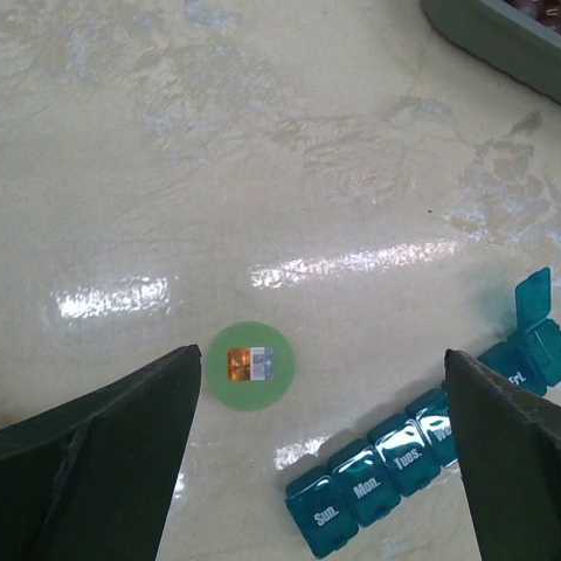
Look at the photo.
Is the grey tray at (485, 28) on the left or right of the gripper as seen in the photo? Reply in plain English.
The grey tray lies to the gripper's right.
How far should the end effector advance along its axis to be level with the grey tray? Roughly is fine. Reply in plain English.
Looking down the gripper's axis, the fingertips are behind the grey tray by 23 cm.
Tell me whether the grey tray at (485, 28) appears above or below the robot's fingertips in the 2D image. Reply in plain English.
In the 2D image, the grey tray at (485, 28) is above the robot's fingertips.
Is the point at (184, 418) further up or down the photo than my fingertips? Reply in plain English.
In the photo, the point at (184, 418) appears further down.
